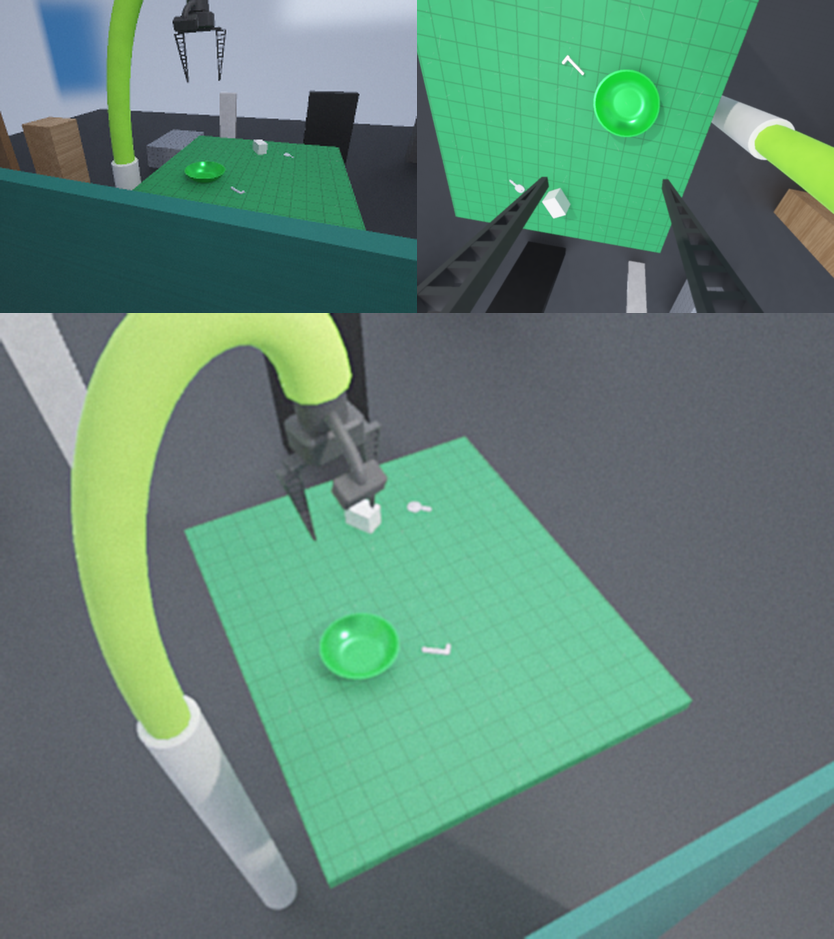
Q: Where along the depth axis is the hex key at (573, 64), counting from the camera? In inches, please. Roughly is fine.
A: 15 inches
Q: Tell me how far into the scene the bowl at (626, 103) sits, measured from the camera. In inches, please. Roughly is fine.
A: 16 inches
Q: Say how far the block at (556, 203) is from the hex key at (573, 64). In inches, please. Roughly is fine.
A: 12 inches
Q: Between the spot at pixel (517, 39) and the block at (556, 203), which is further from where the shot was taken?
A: the block at (556, 203)
